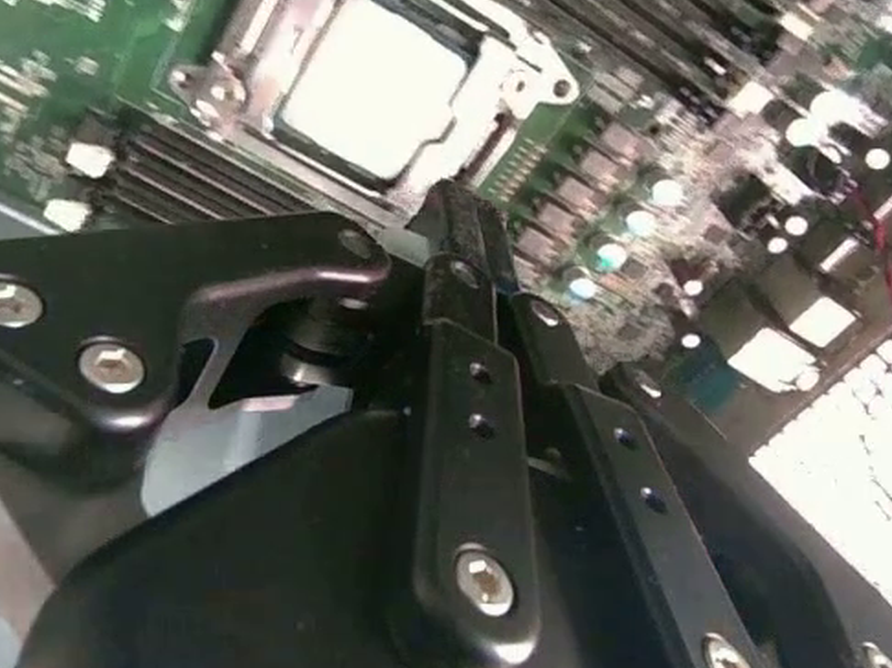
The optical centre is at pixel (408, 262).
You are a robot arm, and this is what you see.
<question>Using a camera-centered coordinate system with x right, y down, z forward, where is the cpu, in millimetres?</question>
<answer>-9, -50, 204</answer>
<question>x, y, z in millimetres of the metal socket bracket relative to the camera (x right, y down, z forward)?</question>
<answer>-47, -66, 199</answer>
